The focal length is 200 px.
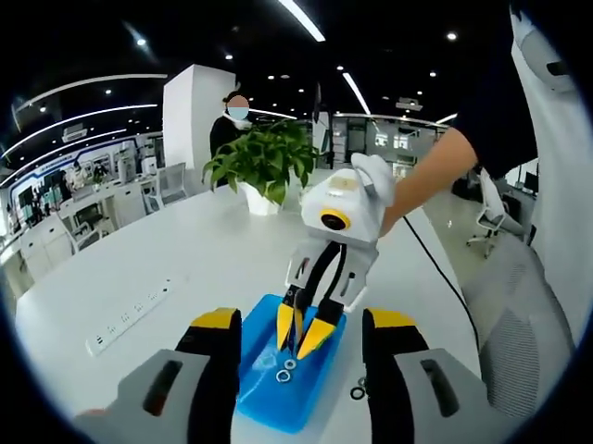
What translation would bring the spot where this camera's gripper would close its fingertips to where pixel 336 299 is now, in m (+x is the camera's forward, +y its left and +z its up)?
(0.057, -0.031, -0.013)

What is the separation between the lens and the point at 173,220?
2.218ft

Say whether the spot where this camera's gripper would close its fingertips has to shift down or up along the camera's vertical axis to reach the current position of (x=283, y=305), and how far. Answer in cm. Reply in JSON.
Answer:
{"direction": "down", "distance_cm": 2.4}

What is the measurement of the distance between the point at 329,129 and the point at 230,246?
1647mm

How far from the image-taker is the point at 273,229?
1.944 ft

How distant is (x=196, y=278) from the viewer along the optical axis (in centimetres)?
36.9

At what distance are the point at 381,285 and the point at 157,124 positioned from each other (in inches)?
238.71

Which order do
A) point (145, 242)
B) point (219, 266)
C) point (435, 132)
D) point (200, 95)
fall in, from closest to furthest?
1. point (219, 266)
2. point (145, 242)
3. point (200, 95)
4. point (435, 132)

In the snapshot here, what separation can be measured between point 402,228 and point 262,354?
55.6cm

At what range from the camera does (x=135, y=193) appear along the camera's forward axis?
175.7 cm

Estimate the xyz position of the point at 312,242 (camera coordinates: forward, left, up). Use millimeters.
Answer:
(211, -13, -21)

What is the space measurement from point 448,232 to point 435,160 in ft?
9.41

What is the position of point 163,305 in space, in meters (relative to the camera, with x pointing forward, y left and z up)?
(0.282, 0.261, -0.158)

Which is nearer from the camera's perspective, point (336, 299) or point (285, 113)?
point (336, 299)

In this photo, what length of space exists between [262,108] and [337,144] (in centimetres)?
250.6

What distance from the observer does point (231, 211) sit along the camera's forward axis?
2.470ft

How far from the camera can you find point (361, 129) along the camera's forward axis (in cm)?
521.0

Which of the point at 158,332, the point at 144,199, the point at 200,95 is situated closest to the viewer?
the point at 158,332

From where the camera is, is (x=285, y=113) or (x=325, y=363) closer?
(x=325, y=363)

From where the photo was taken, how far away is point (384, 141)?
5086 mm

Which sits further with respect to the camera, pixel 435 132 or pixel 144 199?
pixel 435 132

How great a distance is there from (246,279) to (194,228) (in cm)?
36.1

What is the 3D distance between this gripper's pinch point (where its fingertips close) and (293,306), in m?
0.07

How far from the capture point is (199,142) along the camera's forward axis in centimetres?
265.2

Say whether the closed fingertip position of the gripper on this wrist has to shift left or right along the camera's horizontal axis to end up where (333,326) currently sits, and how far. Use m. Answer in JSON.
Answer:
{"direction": "right", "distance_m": 0.026}

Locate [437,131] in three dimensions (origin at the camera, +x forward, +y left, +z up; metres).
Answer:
(4.323, -4.105, 2.734)

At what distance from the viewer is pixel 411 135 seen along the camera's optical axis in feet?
15.43
